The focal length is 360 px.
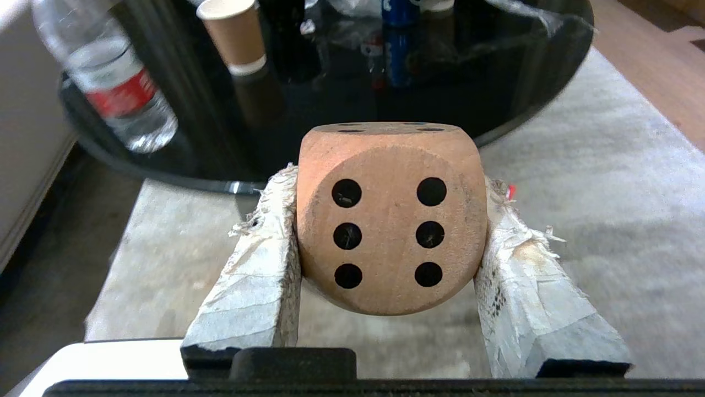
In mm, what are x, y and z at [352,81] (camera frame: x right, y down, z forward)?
(0, -172, 509)

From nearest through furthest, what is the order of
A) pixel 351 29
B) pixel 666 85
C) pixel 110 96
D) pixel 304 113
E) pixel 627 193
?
1. pixel 110 96
2. pixel 304 113
3. pixel 351 29
4. pixel 627 193
5. pixel 666 85

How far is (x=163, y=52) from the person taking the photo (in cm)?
62.3

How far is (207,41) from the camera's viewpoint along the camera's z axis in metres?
0.636

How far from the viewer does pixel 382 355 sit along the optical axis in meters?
0.679

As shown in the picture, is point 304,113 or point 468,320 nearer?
point 304,113

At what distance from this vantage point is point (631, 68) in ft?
3.774

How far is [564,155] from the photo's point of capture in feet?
3.078

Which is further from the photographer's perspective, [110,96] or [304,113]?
[304,113]

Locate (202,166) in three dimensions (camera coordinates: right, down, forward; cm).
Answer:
(-18.2, -4.2, 42.8)

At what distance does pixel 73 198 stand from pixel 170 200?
12.30 inches

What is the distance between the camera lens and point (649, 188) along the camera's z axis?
2.791 ft

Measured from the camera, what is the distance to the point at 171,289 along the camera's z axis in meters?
0.815

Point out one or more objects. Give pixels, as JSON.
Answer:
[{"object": "tan wooden die", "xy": [391, 218]}]

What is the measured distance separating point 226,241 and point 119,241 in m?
0.297

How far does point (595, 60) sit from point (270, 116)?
1.221m

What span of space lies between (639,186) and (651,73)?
530mm

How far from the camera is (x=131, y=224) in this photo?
0.947m
